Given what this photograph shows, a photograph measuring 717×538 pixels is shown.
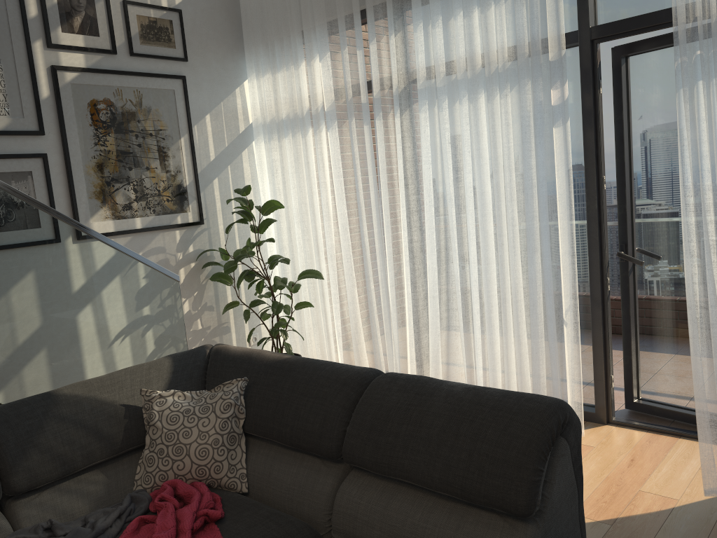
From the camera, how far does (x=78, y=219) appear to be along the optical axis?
3.60 m

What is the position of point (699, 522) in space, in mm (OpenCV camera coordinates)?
(1303, 966, 2371)

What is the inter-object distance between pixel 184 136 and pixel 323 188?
0.99m

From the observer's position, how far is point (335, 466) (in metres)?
2.01

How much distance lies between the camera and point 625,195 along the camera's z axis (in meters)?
3.28

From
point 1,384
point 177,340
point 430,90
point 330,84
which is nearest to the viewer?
point 1,384

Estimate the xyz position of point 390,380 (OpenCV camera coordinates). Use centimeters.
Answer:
(10, 36, 201)

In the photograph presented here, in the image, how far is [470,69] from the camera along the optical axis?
327 centimetres

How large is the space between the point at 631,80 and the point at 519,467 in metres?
2.43

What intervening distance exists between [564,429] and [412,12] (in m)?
2.59

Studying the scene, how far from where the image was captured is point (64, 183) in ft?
11.7

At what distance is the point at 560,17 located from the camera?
2.95 meters

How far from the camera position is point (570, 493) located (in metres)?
1.70

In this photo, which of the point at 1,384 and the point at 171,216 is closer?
the point at 1,384

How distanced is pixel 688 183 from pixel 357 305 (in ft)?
7.00

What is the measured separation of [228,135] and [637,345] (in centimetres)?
298

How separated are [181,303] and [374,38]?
195 centimetres

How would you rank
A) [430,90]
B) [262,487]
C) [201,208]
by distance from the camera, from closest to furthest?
[262,487] < [430,90] < [201,208]

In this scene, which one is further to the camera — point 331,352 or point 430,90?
point 331,352

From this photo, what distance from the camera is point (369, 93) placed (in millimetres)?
4127

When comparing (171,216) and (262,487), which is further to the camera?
(171,216)

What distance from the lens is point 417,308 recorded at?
3742 mm

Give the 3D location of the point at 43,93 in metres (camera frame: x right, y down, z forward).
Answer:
(-1.76, -0.98, 3.47)
